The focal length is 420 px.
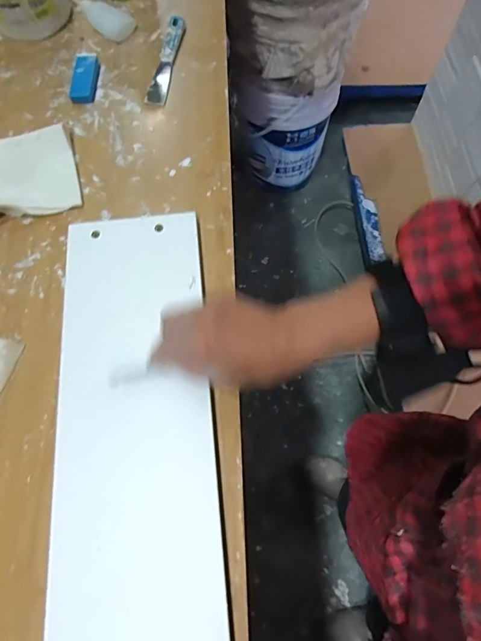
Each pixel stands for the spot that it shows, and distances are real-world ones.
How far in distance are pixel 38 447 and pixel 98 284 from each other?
6.06 inches

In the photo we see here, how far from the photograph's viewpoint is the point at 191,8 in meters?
0.552

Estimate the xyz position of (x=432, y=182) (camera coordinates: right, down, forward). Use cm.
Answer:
(55.1, -39.5, 120.2)

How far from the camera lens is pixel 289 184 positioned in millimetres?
1327

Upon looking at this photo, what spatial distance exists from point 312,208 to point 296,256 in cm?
18.2

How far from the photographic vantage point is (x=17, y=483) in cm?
34.8

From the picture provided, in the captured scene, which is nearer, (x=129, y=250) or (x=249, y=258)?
(x=129, y=250)

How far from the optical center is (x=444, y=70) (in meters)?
1.062

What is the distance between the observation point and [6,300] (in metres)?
0.412

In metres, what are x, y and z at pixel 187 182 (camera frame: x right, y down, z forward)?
(-0.058, -0.152, 0.461)

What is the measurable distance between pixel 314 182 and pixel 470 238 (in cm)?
119.1

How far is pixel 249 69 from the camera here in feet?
3.284

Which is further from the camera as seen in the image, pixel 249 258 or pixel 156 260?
pixel 249 258

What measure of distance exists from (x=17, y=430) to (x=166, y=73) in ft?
1.446

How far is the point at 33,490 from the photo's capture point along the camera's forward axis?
34.6 cm

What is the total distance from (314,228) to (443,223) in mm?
1084

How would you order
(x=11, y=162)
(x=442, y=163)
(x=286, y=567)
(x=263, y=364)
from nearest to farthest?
(x=263, y=364), (x=11, y=162), (x=286, y=567), (x=442, y=163)

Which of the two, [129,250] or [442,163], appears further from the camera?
[442,163]

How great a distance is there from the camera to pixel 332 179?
1.410 m

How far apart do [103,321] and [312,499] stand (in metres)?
0.862

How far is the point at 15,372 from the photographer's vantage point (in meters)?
0.383

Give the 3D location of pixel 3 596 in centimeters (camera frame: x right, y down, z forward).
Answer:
(-18.0, 21.0, 31.9)

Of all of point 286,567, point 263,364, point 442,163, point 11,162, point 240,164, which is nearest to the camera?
point 263,364
